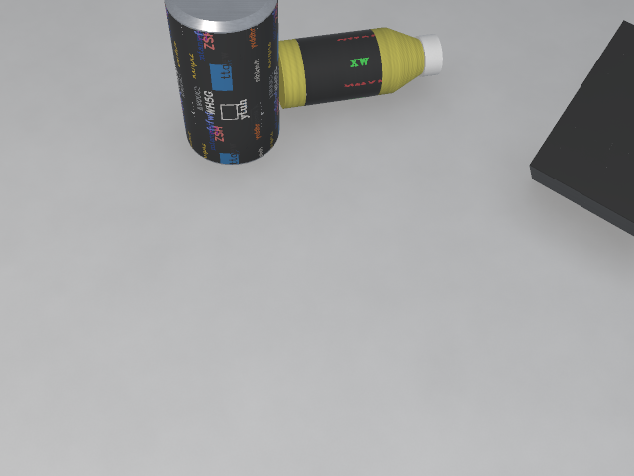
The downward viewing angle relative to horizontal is 55°.
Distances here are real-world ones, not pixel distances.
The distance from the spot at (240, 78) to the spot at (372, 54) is 11.6 centimetres.
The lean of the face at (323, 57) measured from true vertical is 64°.
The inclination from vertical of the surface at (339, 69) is 39°.
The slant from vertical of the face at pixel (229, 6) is 90°.
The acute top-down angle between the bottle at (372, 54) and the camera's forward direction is 74°.
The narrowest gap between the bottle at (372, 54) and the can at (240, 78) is 0.5 centimetres.
